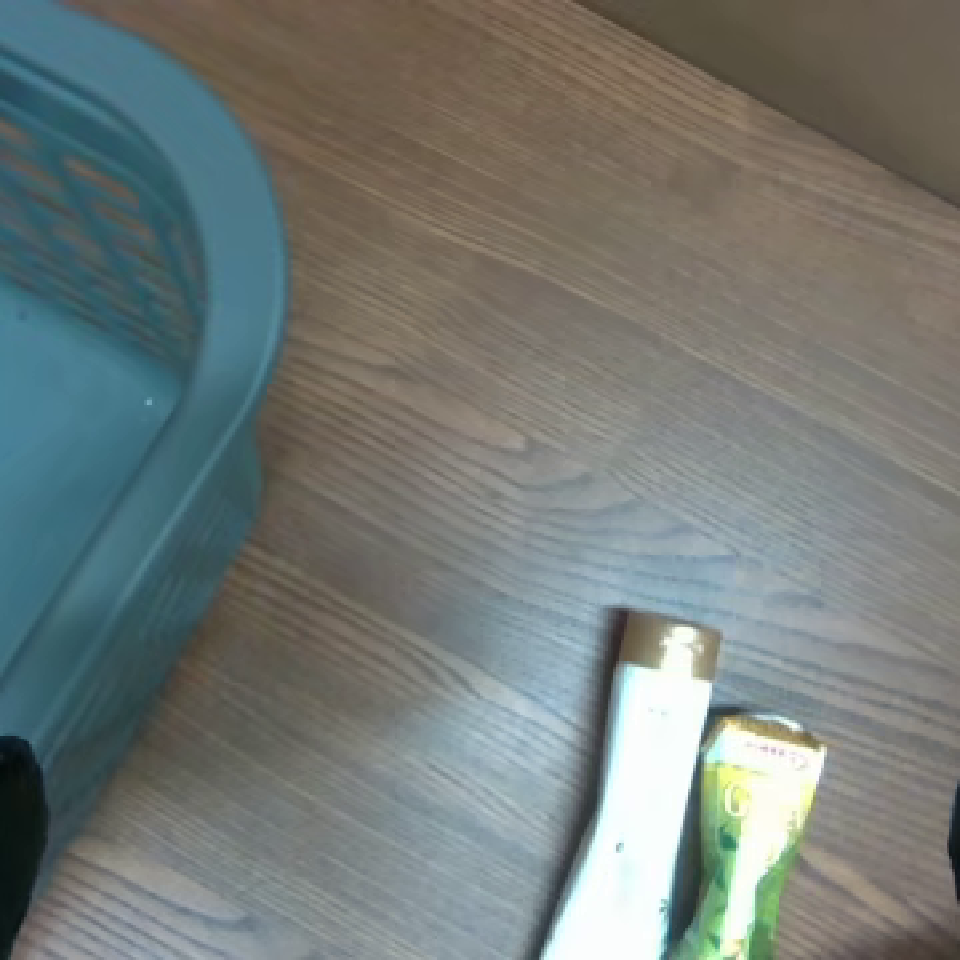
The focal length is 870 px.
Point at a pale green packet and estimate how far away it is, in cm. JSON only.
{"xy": [761, 758], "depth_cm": 41.9}
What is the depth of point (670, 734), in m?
0.424
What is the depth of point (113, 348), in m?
0.444
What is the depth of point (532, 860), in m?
0.443
